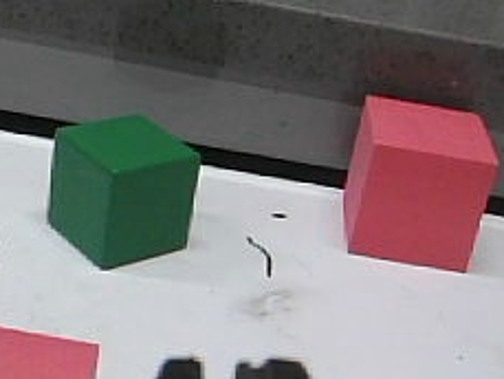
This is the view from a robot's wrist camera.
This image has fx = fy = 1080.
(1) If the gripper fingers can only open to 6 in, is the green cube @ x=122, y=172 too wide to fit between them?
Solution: No.
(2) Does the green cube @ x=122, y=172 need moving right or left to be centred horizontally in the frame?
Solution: Right.
